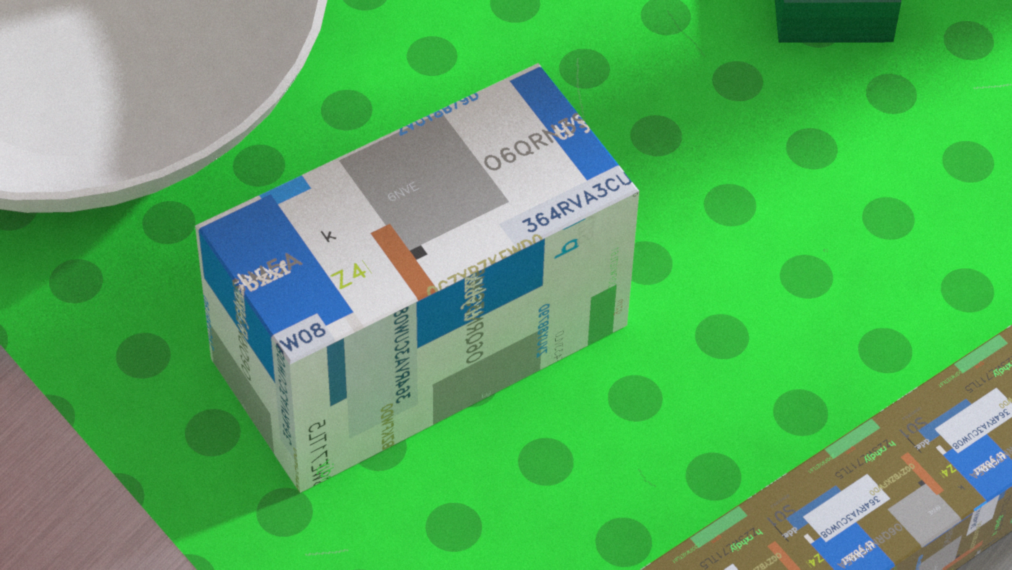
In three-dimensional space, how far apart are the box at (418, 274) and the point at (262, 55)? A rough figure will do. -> about 0.16 m
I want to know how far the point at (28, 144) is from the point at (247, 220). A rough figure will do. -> about 0.14 m
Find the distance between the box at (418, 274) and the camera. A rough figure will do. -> about 0.92 m
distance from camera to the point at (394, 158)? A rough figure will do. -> about 0.95 m
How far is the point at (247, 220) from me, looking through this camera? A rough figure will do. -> about 0.93 m
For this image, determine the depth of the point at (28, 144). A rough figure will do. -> about 1.04 m
